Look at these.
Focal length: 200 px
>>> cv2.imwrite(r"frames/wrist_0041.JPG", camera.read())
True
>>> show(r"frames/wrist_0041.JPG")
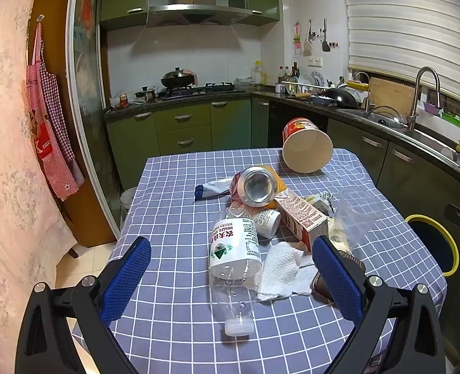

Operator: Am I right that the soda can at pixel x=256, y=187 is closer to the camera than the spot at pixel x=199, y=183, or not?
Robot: yes
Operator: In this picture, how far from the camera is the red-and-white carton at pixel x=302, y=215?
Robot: 0.282m, roughly.
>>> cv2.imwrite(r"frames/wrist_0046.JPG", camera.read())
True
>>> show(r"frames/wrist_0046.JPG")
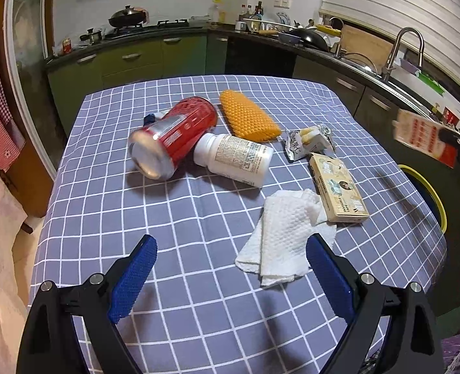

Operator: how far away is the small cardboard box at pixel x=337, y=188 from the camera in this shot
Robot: The small cardboard box at pixel x=337, y=188 sits about 0.220m away.
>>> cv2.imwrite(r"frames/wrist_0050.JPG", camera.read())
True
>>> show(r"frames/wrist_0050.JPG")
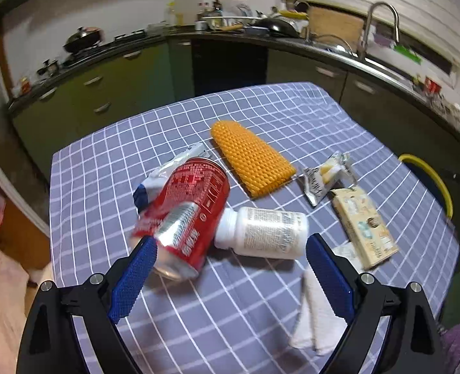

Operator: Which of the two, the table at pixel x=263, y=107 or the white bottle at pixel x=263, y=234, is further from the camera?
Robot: The table lies farther out.
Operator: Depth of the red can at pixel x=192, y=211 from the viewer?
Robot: Around 0.156m.
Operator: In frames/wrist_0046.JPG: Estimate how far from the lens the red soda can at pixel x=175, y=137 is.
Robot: Roughly 0.190m from the viewpoint.
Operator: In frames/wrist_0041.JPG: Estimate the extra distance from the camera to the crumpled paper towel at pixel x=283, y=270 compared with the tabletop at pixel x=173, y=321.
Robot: Roughly 0.048m.
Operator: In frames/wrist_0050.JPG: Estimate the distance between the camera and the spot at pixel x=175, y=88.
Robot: I'd estimate 1.465m.
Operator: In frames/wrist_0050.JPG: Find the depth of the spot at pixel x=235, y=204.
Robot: Maybe 0.237m.
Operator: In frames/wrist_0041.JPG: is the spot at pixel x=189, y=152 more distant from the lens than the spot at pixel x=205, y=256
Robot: yes
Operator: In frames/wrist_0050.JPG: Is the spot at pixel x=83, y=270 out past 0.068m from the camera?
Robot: yes
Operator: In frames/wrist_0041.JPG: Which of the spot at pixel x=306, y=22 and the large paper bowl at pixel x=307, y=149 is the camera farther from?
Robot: That's the spot at pixel x=306, y=22.
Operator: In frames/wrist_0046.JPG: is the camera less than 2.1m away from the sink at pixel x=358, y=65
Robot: yes
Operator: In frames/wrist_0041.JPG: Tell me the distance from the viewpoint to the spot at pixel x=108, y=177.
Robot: I'd say 1.249m.
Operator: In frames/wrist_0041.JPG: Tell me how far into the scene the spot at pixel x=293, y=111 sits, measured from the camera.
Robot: Somewhere near 1.254m.
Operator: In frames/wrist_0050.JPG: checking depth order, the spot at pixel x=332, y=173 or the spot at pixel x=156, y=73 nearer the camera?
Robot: Should be the spot at pixel x=332, y=173.
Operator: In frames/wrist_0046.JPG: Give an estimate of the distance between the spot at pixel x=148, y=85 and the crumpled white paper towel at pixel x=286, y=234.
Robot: It's about 0.404m.
